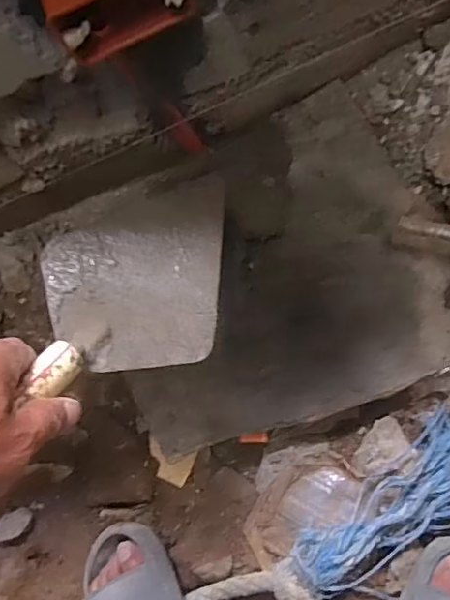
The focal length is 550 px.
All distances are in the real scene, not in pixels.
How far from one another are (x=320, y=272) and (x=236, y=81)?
0.220 meters

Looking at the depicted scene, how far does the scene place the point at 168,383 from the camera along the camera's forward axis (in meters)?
0.642

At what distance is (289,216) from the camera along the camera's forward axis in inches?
25.80

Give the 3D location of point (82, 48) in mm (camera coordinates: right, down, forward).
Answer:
(-112, -198, 485)

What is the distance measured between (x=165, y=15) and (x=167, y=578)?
0.557 meters

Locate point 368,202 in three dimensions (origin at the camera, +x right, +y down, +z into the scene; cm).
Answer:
(16.7, -11.0, 65.2)

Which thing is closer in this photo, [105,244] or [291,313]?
[105,244]

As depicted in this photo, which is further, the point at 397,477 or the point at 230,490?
the point at 230,490

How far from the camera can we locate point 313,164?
2.204 feet

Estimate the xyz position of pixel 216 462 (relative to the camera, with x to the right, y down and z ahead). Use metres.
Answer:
(-0.010, 0.202, 0.670)

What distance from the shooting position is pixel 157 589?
0.593 m

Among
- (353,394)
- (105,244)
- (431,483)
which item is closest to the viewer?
(105,244)

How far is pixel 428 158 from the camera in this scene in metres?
0.665

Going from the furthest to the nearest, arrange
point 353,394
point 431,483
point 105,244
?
1. point 353,394
2. point 431,483
3. point 105,244

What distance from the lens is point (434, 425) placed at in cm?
58.3

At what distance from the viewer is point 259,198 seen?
66.0 centimetres

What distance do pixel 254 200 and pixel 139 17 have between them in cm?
23.2

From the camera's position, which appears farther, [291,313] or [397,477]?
[291,313]

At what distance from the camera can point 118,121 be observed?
2.040 feet

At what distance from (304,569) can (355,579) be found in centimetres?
5.7

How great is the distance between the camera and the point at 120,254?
0.462m

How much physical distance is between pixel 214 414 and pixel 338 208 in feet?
0.915

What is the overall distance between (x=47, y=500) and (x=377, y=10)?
2.204ft
